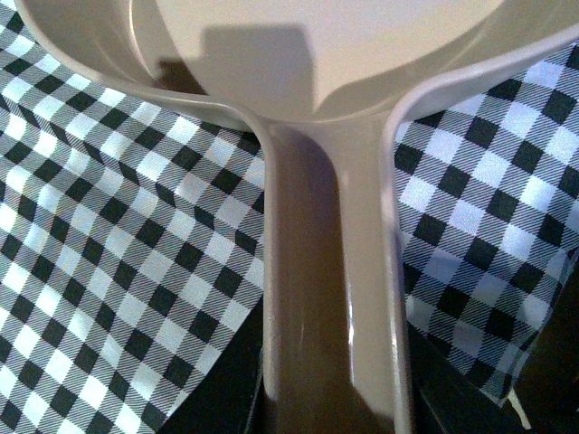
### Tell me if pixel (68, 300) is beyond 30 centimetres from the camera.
no

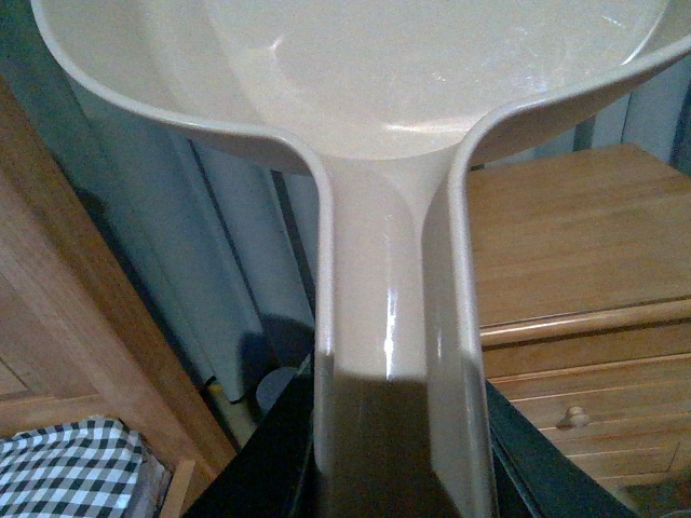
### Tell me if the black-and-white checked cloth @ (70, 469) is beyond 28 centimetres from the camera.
yes

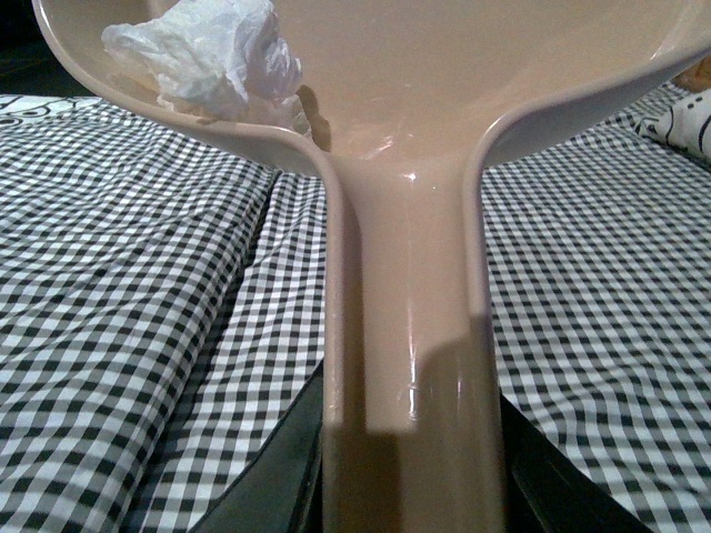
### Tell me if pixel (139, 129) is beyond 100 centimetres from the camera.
no

